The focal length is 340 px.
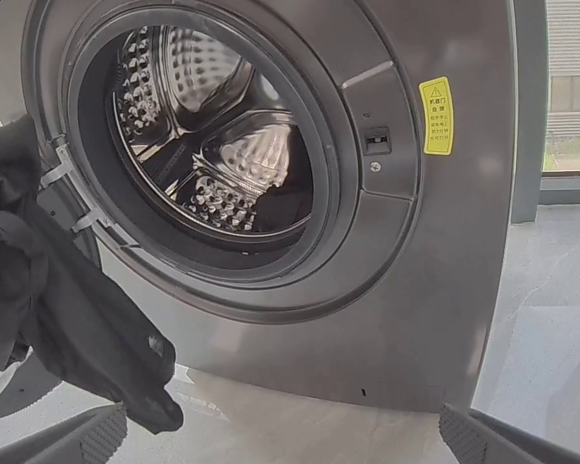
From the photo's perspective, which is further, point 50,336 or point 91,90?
point 91,90

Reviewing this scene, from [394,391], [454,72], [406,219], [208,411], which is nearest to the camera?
[454,72]

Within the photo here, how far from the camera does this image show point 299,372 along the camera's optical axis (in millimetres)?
508

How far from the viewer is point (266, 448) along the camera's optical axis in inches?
19.77

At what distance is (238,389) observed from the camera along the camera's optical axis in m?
0.61

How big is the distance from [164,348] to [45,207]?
239 millimetres

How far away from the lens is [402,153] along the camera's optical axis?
9.53 inches

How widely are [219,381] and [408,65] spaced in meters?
0.64

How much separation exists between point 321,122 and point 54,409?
0.88 meters

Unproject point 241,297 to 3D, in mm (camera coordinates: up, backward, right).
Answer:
(-88, -448, -66)

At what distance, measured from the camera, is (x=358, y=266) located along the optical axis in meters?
0.34

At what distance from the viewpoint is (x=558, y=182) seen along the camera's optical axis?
74.8cm

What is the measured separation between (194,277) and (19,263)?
9.87 inches

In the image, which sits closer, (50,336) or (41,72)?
(50,336)

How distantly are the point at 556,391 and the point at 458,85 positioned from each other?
0.53 meters

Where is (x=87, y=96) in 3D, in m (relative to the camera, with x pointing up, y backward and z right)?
(0.152, -0.320, -0.221)

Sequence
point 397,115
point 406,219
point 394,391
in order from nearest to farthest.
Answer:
point 397,115
point 406,219
point 394,391

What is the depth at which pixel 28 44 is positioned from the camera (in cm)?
27.7

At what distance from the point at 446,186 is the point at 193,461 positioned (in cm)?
58.5

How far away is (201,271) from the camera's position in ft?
1.40

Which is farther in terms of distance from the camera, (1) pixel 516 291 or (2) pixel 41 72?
(1) pixel 516 291

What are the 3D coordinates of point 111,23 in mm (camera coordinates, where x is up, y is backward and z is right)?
(182, -240, -152)

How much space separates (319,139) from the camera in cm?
25.6
